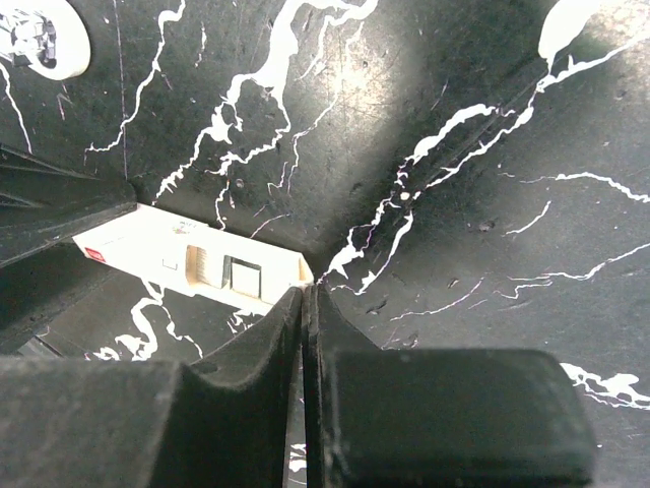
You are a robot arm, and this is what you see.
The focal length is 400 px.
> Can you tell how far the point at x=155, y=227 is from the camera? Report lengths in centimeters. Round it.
16
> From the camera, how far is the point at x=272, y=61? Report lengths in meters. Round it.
0.12
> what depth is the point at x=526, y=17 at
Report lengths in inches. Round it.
4
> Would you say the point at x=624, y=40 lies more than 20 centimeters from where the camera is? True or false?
false
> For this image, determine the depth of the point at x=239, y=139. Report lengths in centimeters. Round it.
14
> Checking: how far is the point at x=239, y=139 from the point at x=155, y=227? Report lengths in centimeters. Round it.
5
